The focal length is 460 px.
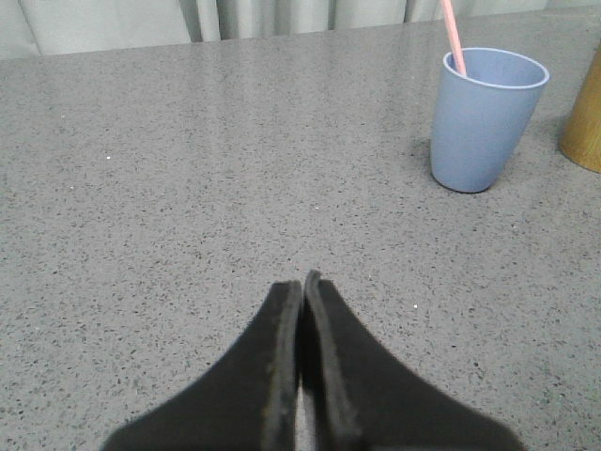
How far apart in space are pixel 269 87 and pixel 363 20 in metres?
0.295

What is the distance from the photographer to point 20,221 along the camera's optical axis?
0.361m

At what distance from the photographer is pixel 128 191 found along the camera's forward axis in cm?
39.5

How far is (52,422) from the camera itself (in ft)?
0.792

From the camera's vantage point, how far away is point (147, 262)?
33.1 cm

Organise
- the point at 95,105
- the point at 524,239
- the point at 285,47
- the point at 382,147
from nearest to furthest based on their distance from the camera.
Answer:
the point at 524,239, the point at 382,147, the point at 95,105, the point at 285,47

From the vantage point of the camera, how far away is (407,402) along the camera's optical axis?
0.219 feet

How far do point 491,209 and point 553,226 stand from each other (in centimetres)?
4.8

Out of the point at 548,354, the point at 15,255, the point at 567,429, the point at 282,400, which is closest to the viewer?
the point at 282,400

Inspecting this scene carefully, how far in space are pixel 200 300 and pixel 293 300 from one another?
21.3cm

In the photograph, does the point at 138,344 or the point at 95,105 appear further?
the point at 95,105

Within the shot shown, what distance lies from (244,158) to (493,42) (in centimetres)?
48.2

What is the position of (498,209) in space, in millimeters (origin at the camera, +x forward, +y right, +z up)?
(390, 166, -4)

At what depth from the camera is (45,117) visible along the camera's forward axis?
1.600 ft

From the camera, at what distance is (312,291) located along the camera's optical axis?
0.365 feet

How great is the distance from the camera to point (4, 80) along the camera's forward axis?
1.816ft

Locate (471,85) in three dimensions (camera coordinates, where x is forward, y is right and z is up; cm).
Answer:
(33.8, 12.4, 8.7)

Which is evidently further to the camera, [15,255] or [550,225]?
[550,225]

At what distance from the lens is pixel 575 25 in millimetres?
783

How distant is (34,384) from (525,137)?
1.563ft

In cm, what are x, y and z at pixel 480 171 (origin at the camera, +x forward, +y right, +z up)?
(38.6, 14.9, 2.8)

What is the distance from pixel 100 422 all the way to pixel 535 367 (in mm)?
246

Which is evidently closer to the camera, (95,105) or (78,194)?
(78,194)
